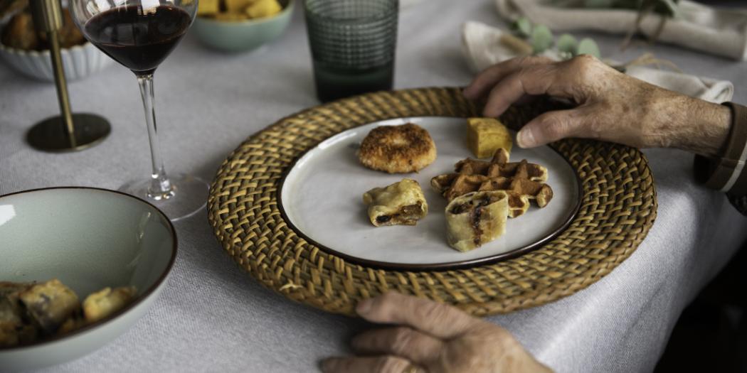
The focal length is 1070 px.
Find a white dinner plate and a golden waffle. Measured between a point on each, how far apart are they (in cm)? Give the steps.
White dinner plate: pixel (425, 241), depth ≈ 76.3 cm
Golden waffle: pixel (497, 178), depth ≈ 80.1 cm
Gap in the image plane ≈ 7.2 cm
Depth gap = 80.1 − 76.3 = 3.8 cm
Straight-line distance = √(gap in the image plane² + depth gap²) = √(7.2² + 3.8²) = 8.1 cm
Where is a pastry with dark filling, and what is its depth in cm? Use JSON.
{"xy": [396, 204], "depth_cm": 78.0}
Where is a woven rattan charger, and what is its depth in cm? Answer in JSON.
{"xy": [465, 289], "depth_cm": 70.3}
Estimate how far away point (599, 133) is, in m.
0.841
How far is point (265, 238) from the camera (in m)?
0.756
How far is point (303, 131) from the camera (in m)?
0.899
